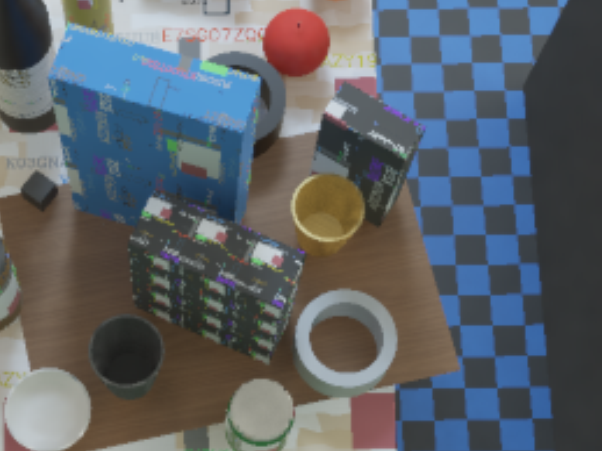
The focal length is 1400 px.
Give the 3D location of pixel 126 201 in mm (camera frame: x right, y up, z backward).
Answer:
(-180, 26, -1443)

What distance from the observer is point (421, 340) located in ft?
4.887

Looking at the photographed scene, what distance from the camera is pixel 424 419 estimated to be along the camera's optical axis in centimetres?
214.7

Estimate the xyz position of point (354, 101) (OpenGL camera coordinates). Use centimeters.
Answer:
(5.1, 11.9, -137.7)

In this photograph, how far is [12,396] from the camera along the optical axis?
1.414m

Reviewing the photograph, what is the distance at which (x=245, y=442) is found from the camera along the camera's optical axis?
4.445 ft

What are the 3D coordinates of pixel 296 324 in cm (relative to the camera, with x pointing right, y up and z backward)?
(-0.5, -10.5, -148.5)

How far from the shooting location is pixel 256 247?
130.0 cm

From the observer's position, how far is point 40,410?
56.10 inches

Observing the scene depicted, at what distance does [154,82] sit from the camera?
4.016 feet

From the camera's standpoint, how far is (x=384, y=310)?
4.749ft

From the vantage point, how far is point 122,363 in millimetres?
1450
